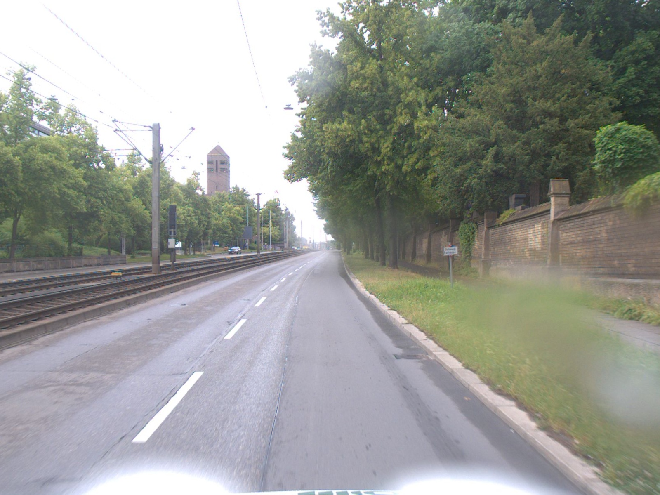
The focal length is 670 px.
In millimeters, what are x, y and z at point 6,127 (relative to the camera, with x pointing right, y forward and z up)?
(-21448, 43708, 7588)

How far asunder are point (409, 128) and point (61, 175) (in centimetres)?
2719

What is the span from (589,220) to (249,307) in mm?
8857

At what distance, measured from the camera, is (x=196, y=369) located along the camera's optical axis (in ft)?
27.5

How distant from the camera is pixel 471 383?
7.45 meters

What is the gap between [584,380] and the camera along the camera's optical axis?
606 centimetres

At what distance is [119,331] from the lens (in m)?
11.9

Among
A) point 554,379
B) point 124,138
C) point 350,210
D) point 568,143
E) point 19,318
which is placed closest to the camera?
point 554,379

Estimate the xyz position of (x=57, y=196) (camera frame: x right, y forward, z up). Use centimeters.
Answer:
(-1786, 4320, 316)

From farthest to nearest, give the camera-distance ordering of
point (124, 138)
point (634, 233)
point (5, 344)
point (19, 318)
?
1. point (124, 138)
2. point (634, 233)
3. point (19, 318)
4. point (5, 344)

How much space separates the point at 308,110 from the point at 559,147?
15.8m

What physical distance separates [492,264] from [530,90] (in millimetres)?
6803

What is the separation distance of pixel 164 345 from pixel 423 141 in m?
22.2

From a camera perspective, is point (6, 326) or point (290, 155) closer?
point (6, 326)

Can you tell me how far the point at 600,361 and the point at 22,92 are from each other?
45.5 metres

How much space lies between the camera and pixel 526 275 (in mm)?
22516

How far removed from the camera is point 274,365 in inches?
347

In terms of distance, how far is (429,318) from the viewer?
1205 centimetres

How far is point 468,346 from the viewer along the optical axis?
29.0 ft

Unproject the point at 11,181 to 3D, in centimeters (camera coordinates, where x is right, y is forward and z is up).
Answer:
(-2037, 4218, 402)

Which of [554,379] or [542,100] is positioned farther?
[542,100]

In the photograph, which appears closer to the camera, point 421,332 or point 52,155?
point 421,332

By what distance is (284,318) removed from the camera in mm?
14430
